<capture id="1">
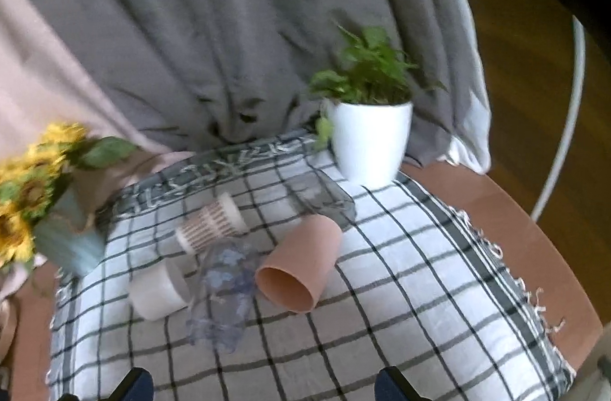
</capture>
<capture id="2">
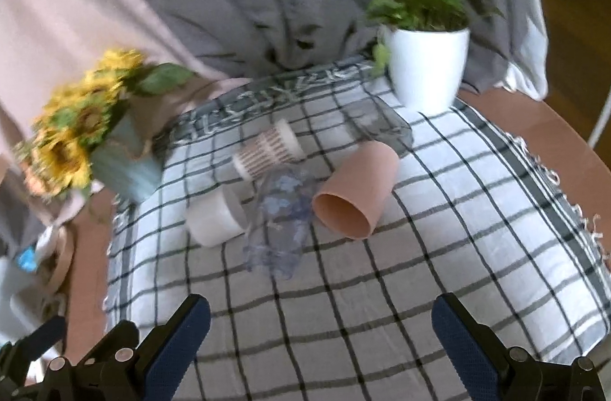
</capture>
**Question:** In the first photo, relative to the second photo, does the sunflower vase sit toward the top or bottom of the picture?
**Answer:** Bottom

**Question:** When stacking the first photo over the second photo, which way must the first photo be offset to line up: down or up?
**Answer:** Up

